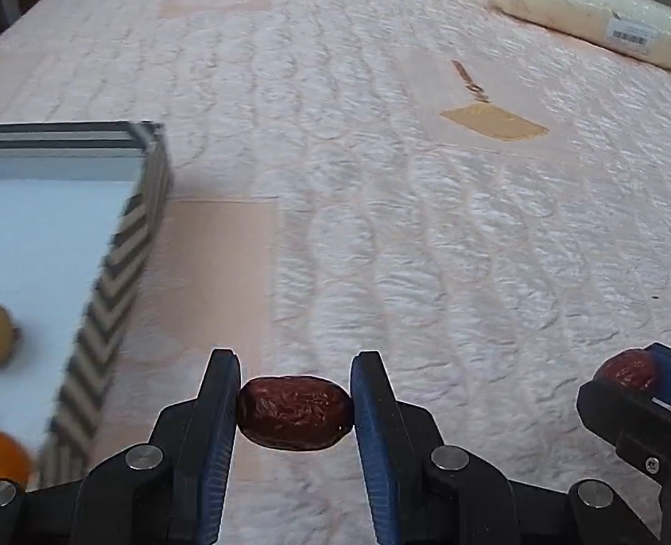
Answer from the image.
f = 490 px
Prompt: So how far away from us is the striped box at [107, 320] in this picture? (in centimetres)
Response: 15.8 cm.

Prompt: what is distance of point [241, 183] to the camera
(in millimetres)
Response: Close to 238 mm.

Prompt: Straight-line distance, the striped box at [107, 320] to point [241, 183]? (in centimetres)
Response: Just about 10.6 cm.

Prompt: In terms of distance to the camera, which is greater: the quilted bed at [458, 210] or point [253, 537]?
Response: The quilted bed at [458, 210] sits farther back.

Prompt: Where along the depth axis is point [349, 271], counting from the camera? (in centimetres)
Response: 21.0 cm or so.

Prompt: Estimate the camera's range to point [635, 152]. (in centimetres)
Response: 30.1 cm.

